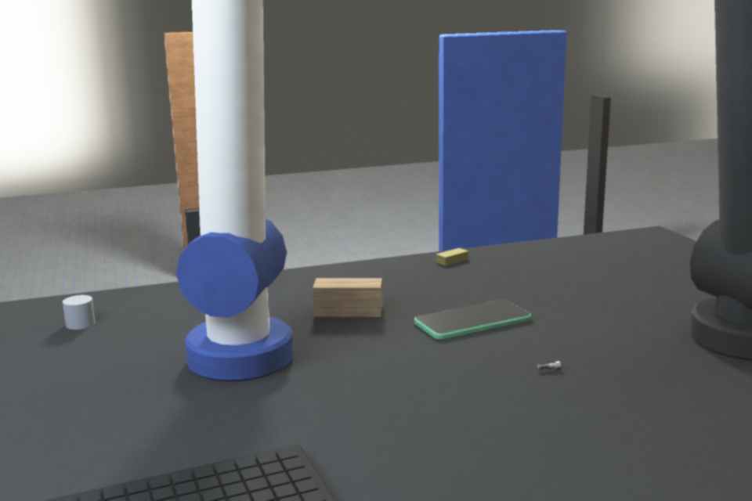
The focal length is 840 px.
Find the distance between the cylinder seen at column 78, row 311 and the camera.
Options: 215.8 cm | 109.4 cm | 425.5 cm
109.4 cm
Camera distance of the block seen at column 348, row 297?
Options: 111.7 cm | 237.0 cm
111.7 cm
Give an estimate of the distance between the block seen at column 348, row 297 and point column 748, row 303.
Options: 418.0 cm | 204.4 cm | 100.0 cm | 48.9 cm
48.9 cm
